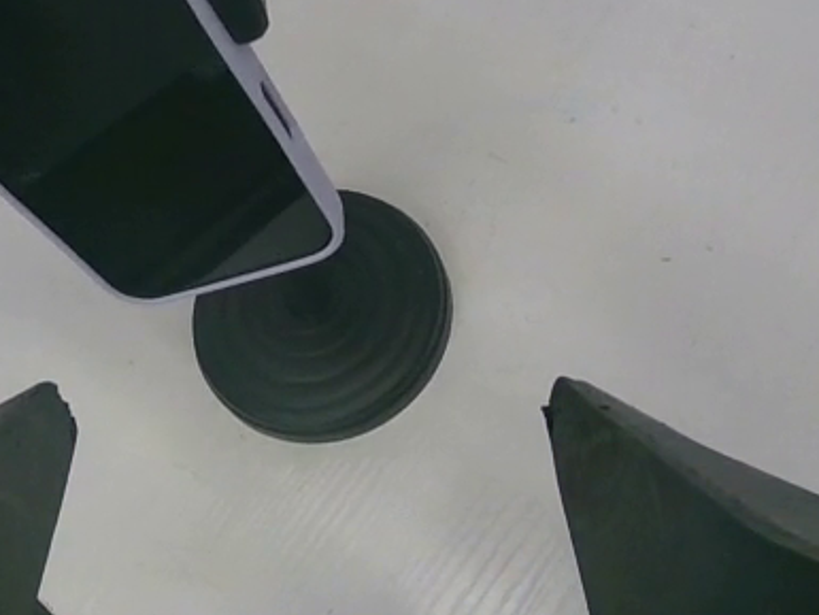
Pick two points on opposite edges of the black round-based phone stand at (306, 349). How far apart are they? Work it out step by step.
True size ≈ 10.8 cm
Endpoints: (228, 407), (437, 254)
Apparent size = sqrt((437 - 228)^2 + (407 - 254)^2) = 259 px
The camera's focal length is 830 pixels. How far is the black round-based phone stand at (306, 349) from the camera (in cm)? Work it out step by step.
Distance = focal length * true size / apparent size = 830 * 10.8 / 259 = 34.6 cm
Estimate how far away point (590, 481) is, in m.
0.127
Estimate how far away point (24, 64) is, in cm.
17.4
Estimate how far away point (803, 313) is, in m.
0.308
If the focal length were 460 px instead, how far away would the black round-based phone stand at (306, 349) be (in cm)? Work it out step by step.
Distance = focal length * true size / apparent size = 460 * 10.8 / 259 = 19.2 cm
